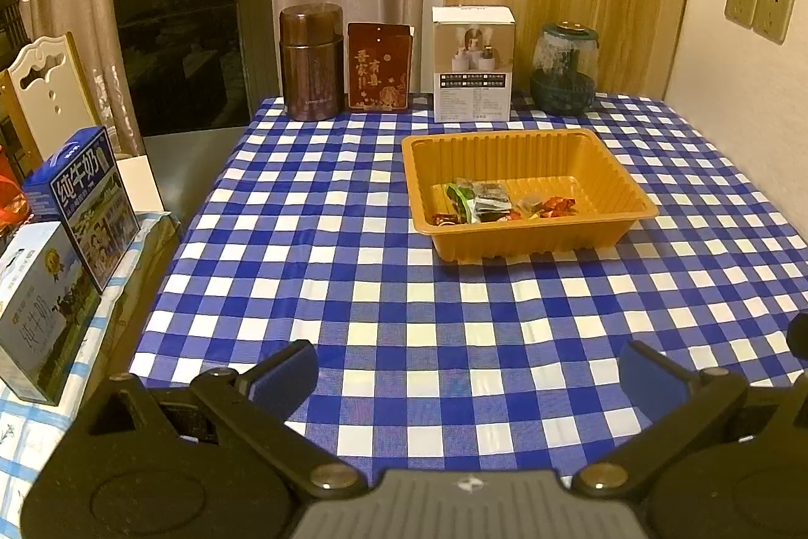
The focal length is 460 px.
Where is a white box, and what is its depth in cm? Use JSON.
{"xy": [473, 38], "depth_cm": 70.2}
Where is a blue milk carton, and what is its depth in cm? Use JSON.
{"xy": [75, 188], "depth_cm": 65.1}
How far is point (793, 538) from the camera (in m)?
0.04
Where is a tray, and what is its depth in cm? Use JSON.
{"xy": [572, 163], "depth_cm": 65.6}
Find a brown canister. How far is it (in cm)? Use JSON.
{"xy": [312, 29], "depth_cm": 67.9}
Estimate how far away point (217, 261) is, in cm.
47.3
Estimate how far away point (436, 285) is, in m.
0.48
